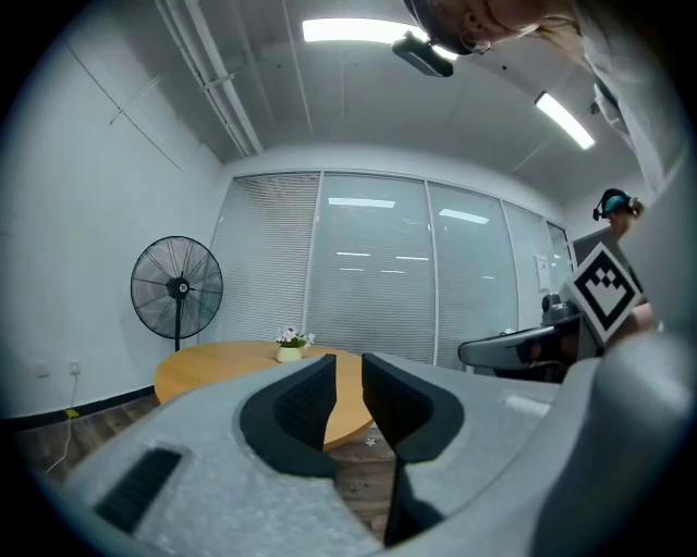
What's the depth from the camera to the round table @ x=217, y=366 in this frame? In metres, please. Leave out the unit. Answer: 0.528
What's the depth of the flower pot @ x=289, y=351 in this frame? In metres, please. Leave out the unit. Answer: 0.744
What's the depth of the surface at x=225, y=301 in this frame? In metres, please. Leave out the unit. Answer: 1.292
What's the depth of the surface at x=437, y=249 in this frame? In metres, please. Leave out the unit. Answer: 1.426
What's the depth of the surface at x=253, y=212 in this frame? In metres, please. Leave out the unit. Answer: 1.468
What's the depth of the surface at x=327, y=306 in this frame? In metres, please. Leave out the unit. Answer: 1.313
